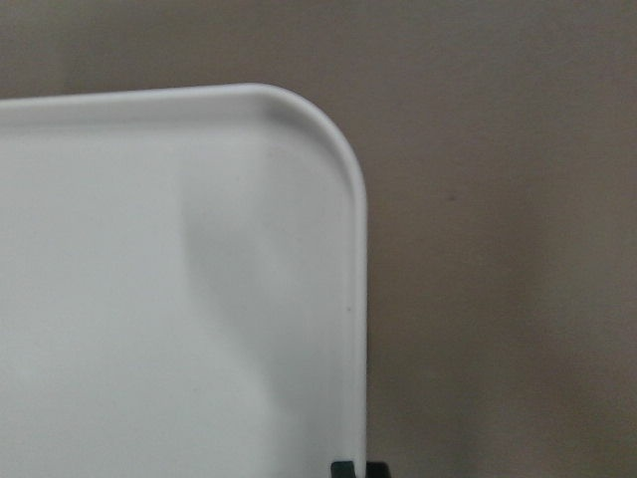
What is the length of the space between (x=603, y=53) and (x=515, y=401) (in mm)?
169

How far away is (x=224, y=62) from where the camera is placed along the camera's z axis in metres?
0.247

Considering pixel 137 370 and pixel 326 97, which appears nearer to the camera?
pixel 137 370

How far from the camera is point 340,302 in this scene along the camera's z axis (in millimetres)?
176

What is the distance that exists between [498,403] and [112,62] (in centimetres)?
28.5

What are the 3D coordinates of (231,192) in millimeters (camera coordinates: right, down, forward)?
(-37, -19, 191)

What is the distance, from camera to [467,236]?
227 mm

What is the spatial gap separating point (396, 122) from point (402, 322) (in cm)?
10.3

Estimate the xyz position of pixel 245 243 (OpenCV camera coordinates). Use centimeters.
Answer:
(-3.1, 0.2, 19.1)

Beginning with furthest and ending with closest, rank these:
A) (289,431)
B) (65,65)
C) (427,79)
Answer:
(65,65)
(427,79)
(289,431)

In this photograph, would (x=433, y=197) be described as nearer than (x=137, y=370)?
No

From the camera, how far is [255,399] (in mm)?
179

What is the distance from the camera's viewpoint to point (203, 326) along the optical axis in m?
0.194

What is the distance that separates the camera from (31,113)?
0.204m

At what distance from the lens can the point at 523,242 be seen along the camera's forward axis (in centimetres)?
22.0

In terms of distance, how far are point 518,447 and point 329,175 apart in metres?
0.174

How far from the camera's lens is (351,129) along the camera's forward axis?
9.17 inches

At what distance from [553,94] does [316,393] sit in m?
0.165

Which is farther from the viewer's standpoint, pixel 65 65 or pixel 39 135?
pixel 65 65

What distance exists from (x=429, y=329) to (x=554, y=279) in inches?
2.56

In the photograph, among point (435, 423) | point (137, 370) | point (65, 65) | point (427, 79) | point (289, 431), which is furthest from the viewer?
point (65, 65)

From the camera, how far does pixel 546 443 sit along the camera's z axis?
0.766 ft

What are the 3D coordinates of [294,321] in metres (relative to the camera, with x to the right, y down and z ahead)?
(-0.010, 0.033, 0.184)
